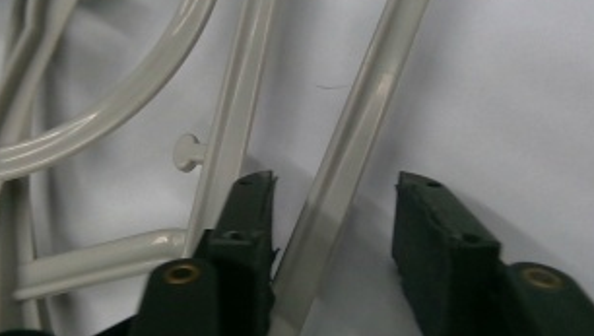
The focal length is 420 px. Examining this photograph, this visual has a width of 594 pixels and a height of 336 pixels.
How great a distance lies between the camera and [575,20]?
0.429ft

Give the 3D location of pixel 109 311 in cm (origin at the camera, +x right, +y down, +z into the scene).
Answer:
(-5.4, 4.2, 12.1)

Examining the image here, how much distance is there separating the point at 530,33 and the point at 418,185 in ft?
0.253

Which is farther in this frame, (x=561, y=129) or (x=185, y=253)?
(x=561, y=129)

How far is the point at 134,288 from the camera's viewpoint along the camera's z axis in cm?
12.2

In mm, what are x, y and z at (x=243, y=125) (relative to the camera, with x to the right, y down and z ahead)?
(-14, -11, 111)

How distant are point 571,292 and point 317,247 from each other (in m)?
0.055

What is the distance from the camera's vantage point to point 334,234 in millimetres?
105

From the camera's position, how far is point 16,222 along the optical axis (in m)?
0.118

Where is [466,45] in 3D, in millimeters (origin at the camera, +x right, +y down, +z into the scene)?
(53, -38, 133)

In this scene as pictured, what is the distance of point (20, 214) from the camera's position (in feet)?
0.392

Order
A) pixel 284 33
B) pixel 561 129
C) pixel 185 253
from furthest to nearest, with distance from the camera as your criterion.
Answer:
pixel 284 33 > pixel 561 129 > pixel 185 253

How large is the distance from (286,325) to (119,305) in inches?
2.14

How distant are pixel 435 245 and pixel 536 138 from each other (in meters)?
0.067

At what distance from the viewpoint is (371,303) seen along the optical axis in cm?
11.3

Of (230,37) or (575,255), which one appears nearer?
(575,255)

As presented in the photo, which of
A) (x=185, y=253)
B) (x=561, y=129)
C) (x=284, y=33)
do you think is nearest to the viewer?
(x=185, y=253)

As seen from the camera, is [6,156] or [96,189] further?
[96,189]

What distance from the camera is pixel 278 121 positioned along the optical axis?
0.133 metres

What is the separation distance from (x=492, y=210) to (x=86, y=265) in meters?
0.111

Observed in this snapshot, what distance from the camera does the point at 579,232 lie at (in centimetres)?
11.2

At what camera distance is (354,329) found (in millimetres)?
112

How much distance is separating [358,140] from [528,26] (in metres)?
0.072
